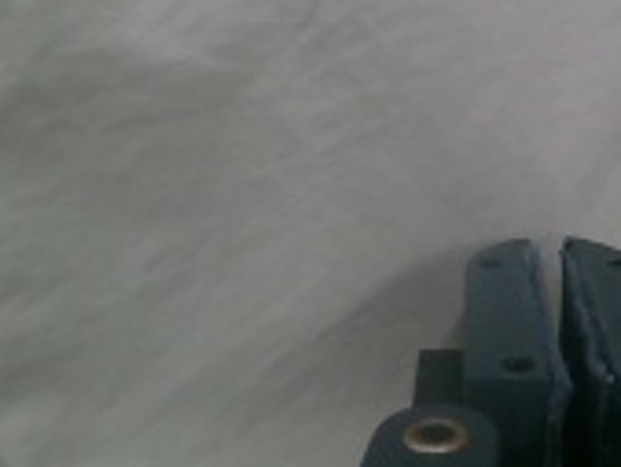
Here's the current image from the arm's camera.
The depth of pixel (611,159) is 6.2 inches.
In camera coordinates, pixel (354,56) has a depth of 6.4 inches.
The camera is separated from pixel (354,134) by 6.2 inches.
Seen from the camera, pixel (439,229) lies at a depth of 5.9 inches.
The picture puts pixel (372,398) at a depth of 5.5 inches.
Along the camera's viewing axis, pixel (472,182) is 6.0 inches out.
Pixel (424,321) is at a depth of 5.7 inches.
